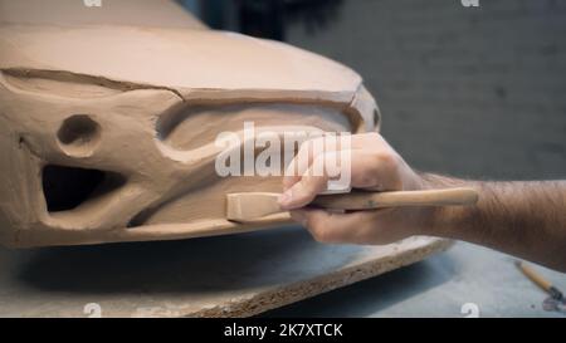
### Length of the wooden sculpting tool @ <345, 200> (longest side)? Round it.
roughly 8 inches

